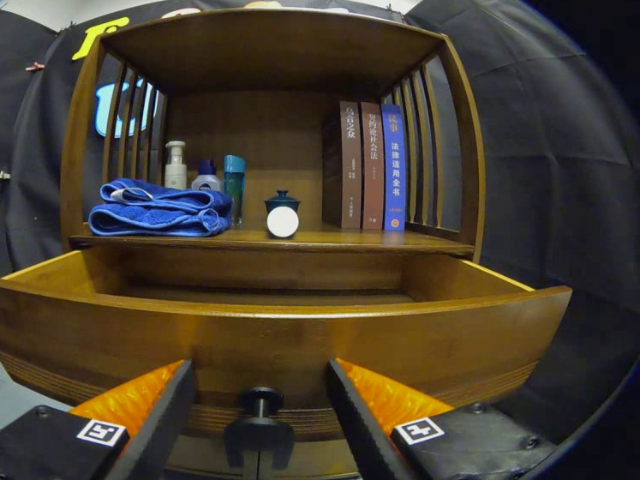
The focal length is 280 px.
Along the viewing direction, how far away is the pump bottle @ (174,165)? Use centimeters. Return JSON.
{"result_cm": 46.2}
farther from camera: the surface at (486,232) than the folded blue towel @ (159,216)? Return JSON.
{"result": true}
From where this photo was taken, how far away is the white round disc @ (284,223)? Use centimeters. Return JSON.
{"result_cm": 33.3}
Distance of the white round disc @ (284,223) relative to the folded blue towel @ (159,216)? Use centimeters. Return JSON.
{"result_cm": 15.2}
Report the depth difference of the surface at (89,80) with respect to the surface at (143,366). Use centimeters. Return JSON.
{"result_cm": 10.1}
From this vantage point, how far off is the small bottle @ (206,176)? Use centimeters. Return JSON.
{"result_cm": 49.1}
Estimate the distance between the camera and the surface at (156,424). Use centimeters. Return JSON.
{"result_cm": 6.4}
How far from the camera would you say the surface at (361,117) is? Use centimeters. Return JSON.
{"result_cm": 46.8}
